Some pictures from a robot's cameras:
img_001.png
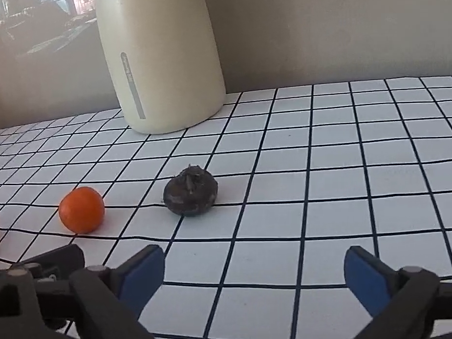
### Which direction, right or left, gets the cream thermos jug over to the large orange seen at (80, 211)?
left

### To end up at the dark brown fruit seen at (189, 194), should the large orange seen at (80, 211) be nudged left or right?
right

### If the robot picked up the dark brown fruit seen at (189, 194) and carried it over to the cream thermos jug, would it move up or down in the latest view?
up

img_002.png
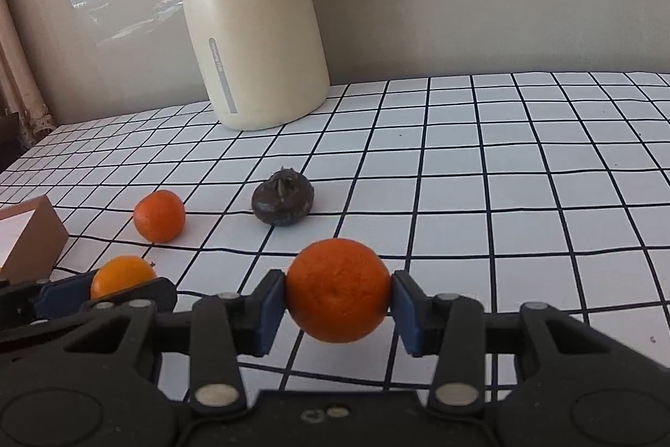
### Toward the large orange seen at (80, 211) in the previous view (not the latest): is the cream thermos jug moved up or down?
down

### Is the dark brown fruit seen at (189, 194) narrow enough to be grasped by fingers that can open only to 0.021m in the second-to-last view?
no

